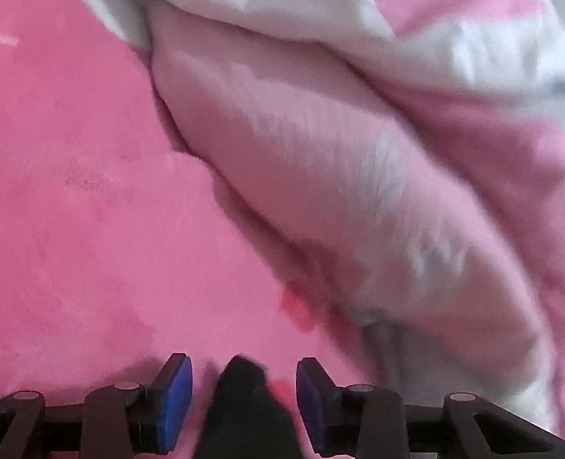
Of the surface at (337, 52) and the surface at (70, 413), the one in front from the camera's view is the surface at (70, 413).
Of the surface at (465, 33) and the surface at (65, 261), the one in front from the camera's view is the surface at (65, 261).
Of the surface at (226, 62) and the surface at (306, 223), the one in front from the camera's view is the surface at (226, 62).
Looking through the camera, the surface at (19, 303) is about 105 millimetres away.
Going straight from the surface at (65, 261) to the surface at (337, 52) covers 169 millimetres.
